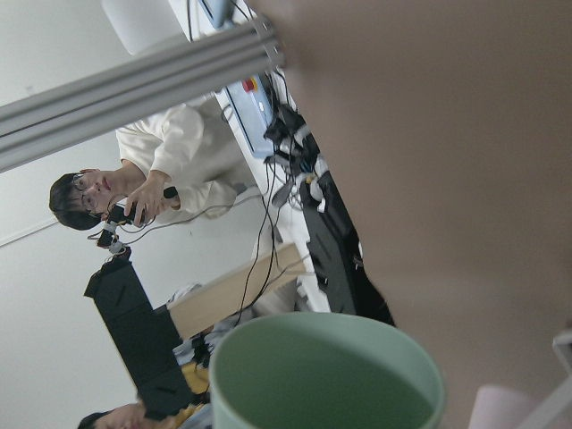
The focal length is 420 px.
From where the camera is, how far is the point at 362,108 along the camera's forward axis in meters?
0.452

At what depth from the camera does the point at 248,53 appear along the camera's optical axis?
52.9 cm

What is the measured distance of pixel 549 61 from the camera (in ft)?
0.855

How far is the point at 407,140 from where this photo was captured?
411 millimetres

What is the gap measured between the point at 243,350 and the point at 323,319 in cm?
3.4

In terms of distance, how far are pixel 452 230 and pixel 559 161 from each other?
136mm

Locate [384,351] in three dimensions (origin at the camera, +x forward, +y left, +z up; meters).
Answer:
(0.162, -0.038, -0.053)

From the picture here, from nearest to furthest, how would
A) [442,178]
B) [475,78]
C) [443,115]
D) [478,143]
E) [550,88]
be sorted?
[550,88]
[475,78]
[478,143]
[443,115]
[442,178]

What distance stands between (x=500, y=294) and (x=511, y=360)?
7.2 cm

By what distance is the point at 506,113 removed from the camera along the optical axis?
30.3 cm

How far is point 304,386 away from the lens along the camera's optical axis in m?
0.173

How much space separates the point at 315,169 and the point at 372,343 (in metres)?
0.600

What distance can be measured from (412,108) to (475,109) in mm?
70

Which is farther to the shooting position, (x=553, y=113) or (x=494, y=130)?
(x=494, y=130)

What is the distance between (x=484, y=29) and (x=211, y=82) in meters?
0.333

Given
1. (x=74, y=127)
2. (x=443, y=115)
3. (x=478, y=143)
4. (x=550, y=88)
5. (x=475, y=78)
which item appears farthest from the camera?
(x=74, y=127)

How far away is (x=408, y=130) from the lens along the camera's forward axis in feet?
1.322

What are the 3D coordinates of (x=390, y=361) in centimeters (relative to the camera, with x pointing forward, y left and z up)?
(16.0, -4.0, -5.6)

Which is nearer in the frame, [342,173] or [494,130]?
[494,130]

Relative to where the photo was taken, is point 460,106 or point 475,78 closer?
point 475,78

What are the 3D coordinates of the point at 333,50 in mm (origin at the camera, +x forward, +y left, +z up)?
(457, -52, 183)

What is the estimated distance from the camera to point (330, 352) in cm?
17.0

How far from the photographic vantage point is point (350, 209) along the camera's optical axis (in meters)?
0.586
